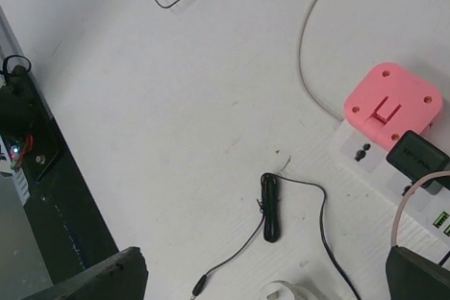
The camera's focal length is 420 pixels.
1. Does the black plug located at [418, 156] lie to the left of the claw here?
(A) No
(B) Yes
(A)
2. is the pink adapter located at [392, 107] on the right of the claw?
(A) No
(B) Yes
(B)
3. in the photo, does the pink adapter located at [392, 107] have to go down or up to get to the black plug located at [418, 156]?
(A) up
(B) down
(B)
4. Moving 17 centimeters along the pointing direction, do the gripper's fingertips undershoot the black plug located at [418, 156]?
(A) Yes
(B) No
(B)
